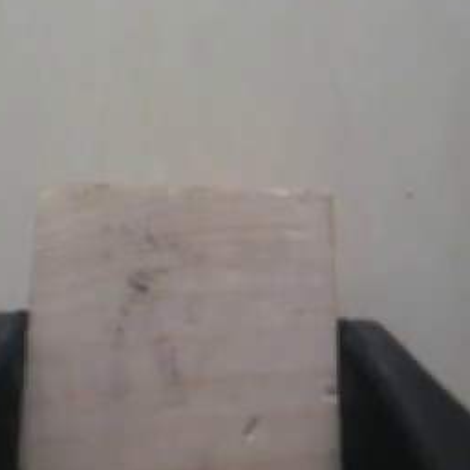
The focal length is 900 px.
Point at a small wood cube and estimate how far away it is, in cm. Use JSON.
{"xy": [180, 363], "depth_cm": 10.1}
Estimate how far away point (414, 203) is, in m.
0.359
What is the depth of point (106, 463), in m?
0.081
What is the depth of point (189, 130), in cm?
37.6
